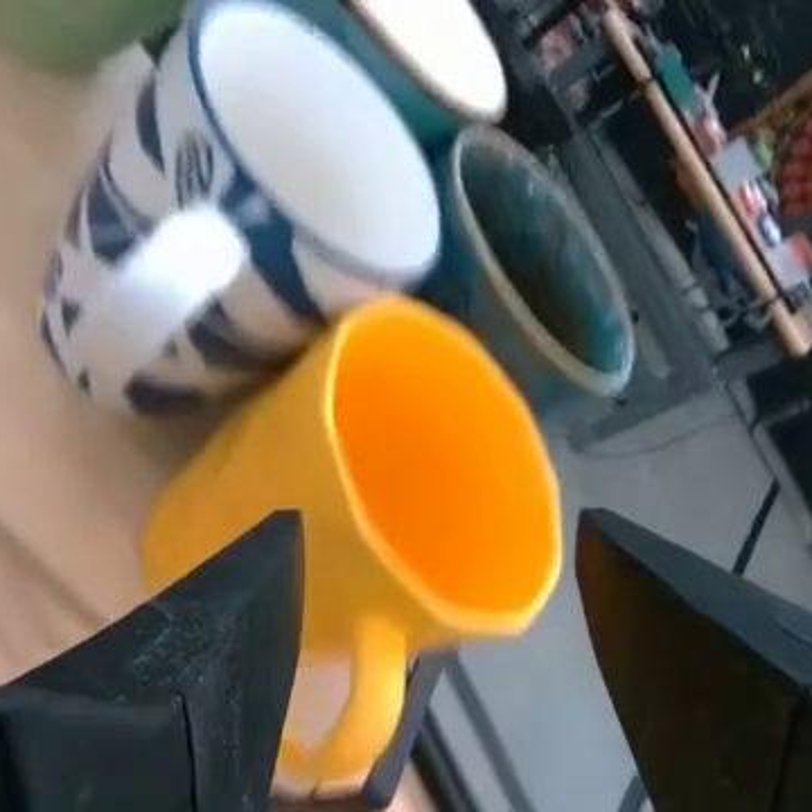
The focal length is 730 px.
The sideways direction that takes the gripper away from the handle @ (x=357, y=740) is right.
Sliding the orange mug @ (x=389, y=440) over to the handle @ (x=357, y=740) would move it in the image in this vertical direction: down.
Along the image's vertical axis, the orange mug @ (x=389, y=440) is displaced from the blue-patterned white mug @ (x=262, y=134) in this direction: down.
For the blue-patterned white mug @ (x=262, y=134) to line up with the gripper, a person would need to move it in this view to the right.
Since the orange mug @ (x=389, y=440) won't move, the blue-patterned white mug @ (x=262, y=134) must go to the right in the image to meet it.
